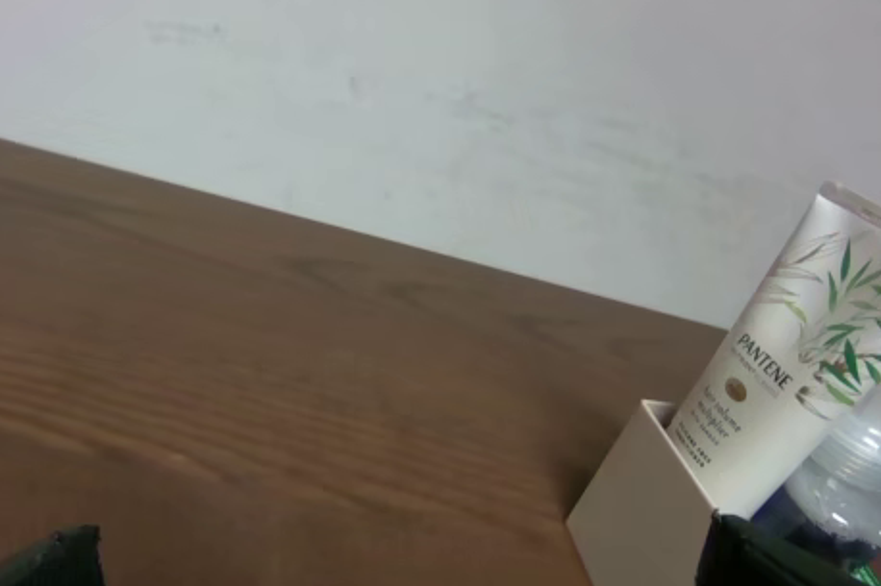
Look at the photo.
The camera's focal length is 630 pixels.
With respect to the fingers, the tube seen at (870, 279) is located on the right.
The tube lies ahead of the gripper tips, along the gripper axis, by 0.14 meters.
